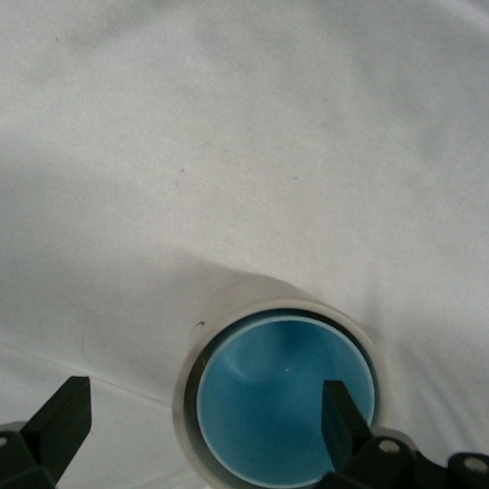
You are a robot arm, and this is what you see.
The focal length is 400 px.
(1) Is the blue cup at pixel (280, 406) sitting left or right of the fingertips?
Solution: Right for the blue cup at pixel (280, 406).
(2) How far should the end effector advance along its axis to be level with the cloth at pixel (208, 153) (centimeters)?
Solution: About 8.3 centimeters along the axis.
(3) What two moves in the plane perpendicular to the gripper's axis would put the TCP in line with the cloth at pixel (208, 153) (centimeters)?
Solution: The sideways and vertical offset from the gripper's axis to the cloth at pixel (208, 153) is 0.4 centimeters to the left and 11.3 centimeters up.
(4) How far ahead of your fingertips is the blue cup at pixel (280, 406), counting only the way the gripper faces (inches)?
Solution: 1.9 inches along the approach axis.
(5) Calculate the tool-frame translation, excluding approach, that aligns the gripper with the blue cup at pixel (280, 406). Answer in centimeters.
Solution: You'd move 3.6 centimeters to the right and 2.8 centimeters down.
